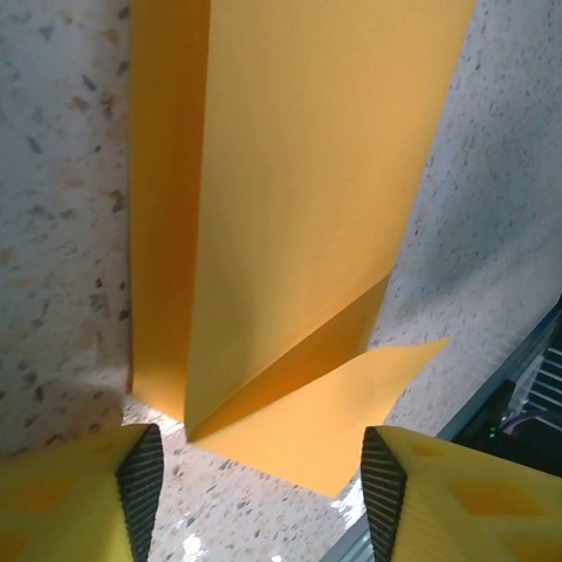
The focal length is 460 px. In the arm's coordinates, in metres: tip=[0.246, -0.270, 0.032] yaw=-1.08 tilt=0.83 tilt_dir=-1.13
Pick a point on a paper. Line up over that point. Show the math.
Paper: pixel (290, 176)
Going straight down, the gripper lands at: (214, 412)
Offset right in the picture ≈ 0.029 m
Offset up in the picture ≈ 0.047 m
Picture right, in the arm's axes = (cos(yaw), sin(yaw)) = (cos(-1.08), sin(-1.08)) = (0.471, -0.882)
Picture up, in the arm's axes = (-sin(yaw), cos(yaw)) = (0.882, 0.471)
Move = offset right × picture right + offset up × picture up = 0.029 × (0.471, -0.882) + 0.047 × (0.882, 0.471) = (0.055, -0.003) m
New position = tip + move = (0.246, -0.270) + (0.055, -0.003) = (0.301, -0.273) m
Distance to move = √(0.055² + (-0.003)²) = 0.055 m
Lined up before moving (within 0.02 m)? 0.055 ≥ 0.02, so no
